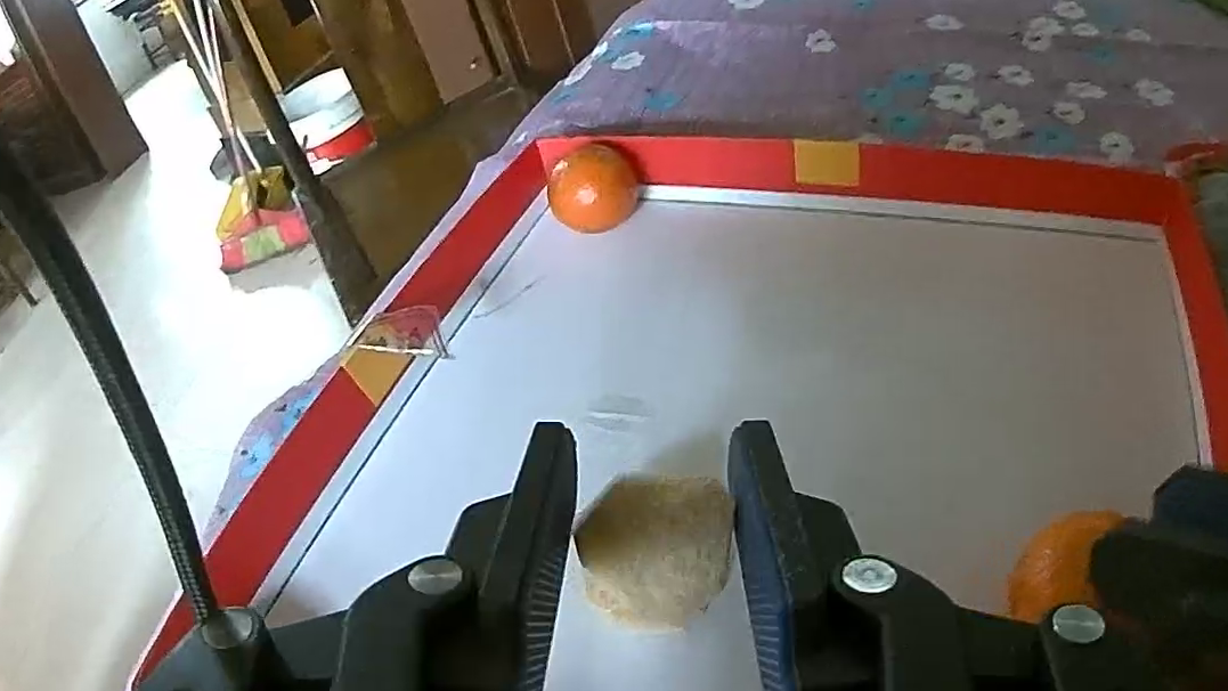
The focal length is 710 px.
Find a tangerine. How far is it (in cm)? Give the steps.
Pixel: (593, 190)
Edges: (560, 221), (624, 158)
Size in the image = √((624 - 560)² + (221 - 158)²) = 90 px
Actual size ≈ 3.4 cm
Distance = focal length · actual size / size in the image = 710 · 3.4 / 90 = 26.8 cm
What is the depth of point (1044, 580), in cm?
11.8
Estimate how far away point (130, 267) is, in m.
1.934
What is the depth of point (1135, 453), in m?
0.152
